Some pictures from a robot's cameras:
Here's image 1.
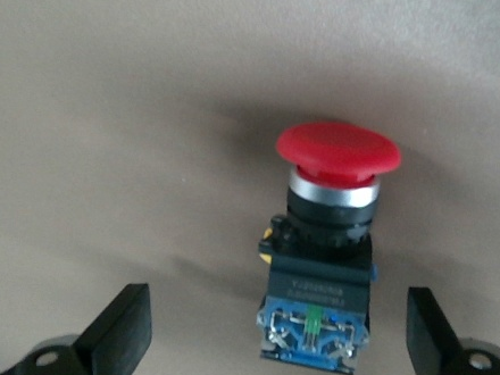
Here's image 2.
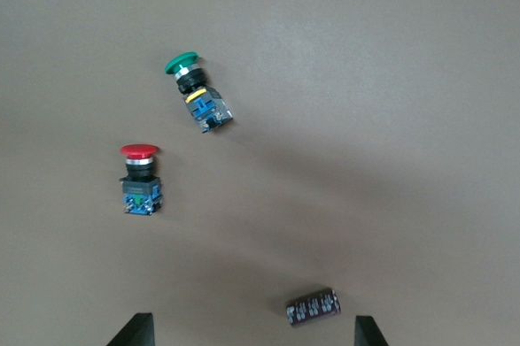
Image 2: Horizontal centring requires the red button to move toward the right.
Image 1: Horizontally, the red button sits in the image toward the right.
